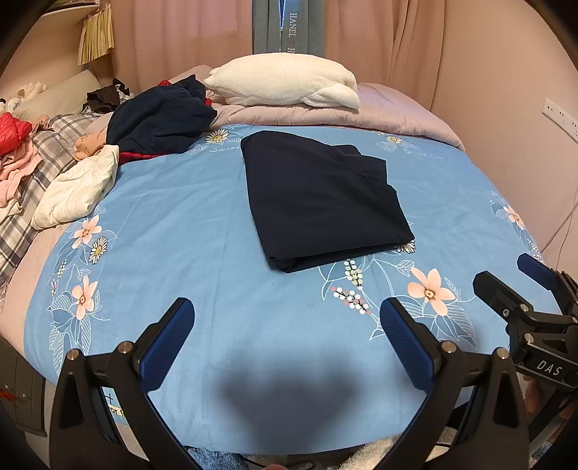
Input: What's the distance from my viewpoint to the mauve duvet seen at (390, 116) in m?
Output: 0.655 m
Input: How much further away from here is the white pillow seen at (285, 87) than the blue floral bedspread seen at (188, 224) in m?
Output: 0.202 m
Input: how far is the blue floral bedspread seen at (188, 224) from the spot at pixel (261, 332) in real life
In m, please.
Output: 0.234 m
